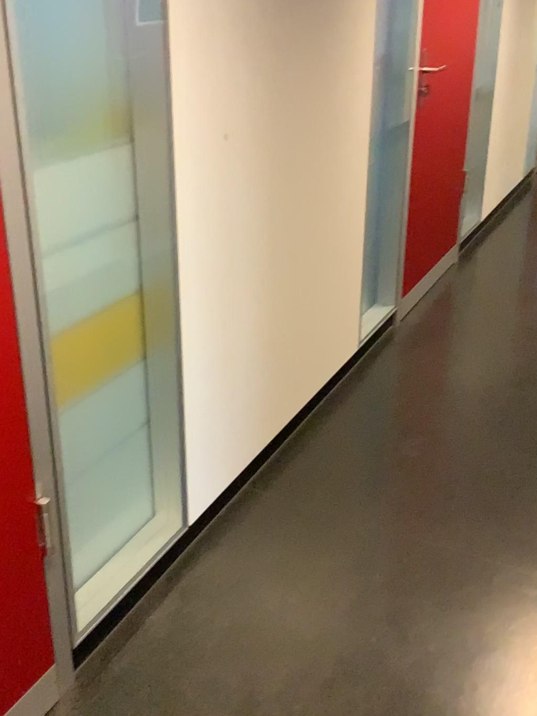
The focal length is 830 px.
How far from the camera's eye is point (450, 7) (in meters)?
3.52

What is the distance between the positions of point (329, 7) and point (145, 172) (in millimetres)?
896

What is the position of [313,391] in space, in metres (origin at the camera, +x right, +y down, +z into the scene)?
(0.15, 0.11, 2.83)

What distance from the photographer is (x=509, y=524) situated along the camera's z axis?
7.63 ft

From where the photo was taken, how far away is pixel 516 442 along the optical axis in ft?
8.93

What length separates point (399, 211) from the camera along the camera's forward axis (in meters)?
3.33

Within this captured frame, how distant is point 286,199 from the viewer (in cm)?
233

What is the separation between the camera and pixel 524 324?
3.59m

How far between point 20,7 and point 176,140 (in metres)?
0.46

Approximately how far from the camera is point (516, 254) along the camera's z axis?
4.47 meters

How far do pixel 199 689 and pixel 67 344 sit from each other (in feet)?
2.56

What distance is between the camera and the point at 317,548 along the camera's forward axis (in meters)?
2.24

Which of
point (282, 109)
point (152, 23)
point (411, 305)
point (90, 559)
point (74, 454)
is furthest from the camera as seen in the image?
point (411, 305)

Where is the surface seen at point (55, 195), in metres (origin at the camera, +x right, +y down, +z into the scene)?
(-0.42, -0.32, 1.61)

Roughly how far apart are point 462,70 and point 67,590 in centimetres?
310

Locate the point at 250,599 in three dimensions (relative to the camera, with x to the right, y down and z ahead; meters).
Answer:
(-0.04, 0.58, 2.06)

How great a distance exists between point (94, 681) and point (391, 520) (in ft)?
3.02

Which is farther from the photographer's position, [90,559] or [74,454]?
[90,559]

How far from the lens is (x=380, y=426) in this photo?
2.84 meters

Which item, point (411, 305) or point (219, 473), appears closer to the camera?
point (219, 473)

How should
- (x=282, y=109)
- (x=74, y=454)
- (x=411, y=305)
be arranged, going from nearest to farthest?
(x=74, y=454)
(x=282, y=109)
(x=411, y=305)

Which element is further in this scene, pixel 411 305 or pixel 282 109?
pixel 411 305

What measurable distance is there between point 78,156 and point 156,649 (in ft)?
3.60
